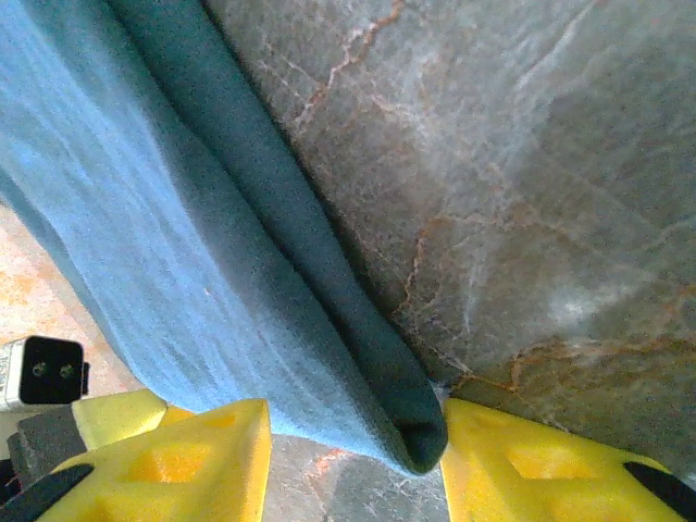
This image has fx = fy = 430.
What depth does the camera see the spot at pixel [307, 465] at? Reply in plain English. Looking through the camera, the spot at pixel [307, 465] is about 18.7 centimetres away.
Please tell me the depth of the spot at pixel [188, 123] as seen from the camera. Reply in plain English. From the look of it, the spot at pixel [188, 123] is 7.8 centimetres from the camera.
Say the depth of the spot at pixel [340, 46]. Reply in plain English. From the look of it, the spot at pixel [340, 46] is 6.0 centimetres from the camera.
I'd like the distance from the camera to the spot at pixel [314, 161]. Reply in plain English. The z-distance from the camera to the spot at pixel [314, 161] is 7.7 centimetres.
